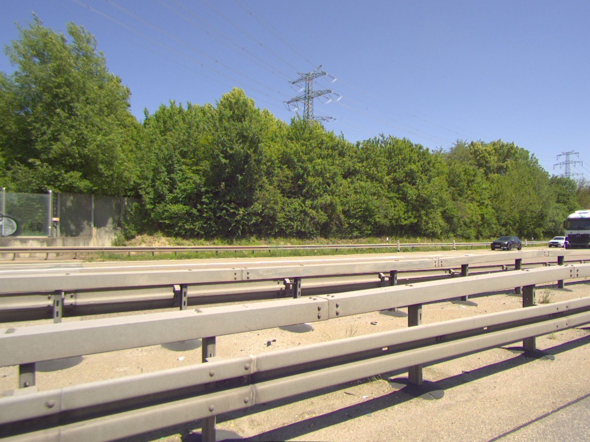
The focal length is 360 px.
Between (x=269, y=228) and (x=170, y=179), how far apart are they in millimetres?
8581

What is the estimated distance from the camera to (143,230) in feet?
85.2

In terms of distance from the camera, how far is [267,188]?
30064mm

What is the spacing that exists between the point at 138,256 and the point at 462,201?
147 feet

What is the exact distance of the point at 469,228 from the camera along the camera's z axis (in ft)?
167

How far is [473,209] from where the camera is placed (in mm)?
52573

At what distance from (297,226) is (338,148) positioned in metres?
11.0

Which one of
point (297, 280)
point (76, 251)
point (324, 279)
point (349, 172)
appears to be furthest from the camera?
point (349, 172)

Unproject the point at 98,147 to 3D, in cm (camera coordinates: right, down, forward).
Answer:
(-1214, -435, 2238)

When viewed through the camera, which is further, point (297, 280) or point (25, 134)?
point (25, 134)

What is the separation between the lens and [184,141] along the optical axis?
28.7 m

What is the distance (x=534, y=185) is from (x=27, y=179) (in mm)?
71412

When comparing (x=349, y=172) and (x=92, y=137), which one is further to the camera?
(x=349, y=172)

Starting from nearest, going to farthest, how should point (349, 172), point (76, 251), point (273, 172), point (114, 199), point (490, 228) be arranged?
point (76, 251)
point (114, 199)
point (273, 172)
point (349, 172)
point (490, 228)

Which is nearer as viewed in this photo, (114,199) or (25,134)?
(25,134)

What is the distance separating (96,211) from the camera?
931 inches

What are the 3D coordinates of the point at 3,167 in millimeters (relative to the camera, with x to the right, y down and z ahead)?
(-17182, -3039, 21350)

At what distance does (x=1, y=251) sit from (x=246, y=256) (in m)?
14.6

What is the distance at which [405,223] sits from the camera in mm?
43818

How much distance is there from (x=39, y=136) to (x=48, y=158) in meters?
1.42

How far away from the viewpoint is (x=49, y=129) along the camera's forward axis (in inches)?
820

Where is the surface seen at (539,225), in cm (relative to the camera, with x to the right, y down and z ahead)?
(4454, 74, 6642)

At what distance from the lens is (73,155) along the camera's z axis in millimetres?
21413
